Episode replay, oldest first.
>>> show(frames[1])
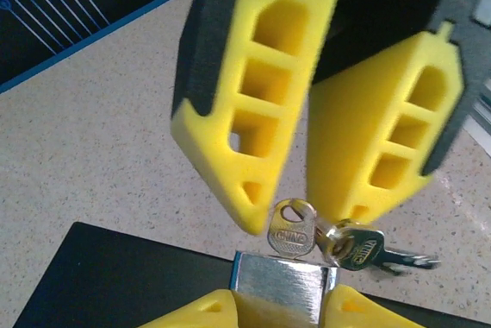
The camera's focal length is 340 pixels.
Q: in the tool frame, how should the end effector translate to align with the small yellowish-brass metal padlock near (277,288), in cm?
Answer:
0.1 cm to the left; 0.9 cm up
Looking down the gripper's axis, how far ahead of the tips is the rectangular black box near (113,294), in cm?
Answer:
3.0 cm
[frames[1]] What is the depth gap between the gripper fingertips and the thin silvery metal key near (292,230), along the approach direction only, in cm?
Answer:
1.5 cm
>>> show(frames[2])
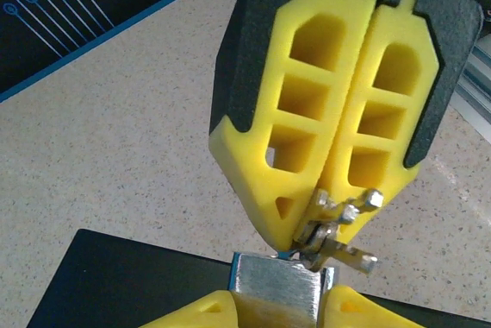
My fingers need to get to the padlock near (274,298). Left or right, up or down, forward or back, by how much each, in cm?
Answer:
0.2 cm to the left; 0.7 cm up; 0.1 cm back
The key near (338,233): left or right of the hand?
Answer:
Right
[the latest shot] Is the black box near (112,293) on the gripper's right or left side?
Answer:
Left
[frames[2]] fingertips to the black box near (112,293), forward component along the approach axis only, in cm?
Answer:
3.3 cm
